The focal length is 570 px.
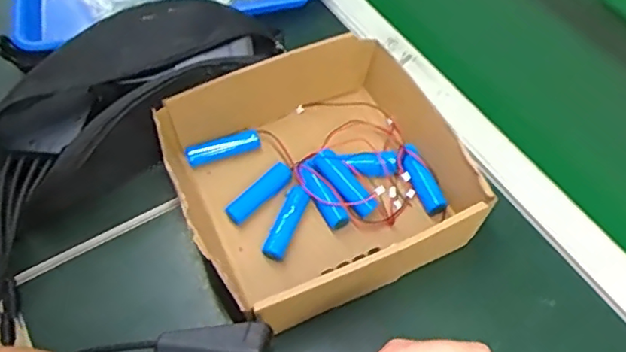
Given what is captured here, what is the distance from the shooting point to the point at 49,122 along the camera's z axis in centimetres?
50.7

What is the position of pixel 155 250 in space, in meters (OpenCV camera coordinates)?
(-0.136, 0.065, 0.494)

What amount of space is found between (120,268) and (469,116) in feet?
1.163

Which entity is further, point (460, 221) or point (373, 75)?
point (373, 75)

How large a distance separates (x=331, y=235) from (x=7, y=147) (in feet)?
0.950

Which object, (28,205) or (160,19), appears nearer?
(28,205)

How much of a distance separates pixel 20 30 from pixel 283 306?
0.423 metres

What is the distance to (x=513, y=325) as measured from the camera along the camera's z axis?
43.9 centimetres

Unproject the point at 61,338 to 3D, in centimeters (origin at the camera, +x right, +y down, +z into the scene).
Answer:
(-20.3, 13.1, 46.1)

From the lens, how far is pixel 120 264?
1.595 feet

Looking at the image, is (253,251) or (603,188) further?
(603,188)

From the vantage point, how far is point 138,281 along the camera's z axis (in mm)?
483

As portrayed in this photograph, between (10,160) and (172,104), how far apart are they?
5.73 inches

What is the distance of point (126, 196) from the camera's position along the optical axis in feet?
1.673

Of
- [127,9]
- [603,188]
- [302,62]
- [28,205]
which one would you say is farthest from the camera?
[603,188]

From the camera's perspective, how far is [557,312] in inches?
17.30

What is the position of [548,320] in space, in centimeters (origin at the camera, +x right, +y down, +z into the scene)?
(18.1, 11.1, 43.8)

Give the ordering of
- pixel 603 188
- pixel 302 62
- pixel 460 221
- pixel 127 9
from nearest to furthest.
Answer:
pixel 460 221, pixel 302 62, pixel 127 9, pixel 603 188

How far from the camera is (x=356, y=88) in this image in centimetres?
57.1

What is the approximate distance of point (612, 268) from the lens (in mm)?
456

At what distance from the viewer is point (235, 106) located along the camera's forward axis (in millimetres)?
523

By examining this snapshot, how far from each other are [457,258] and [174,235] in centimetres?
24.2

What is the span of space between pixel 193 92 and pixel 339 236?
17.7 cm
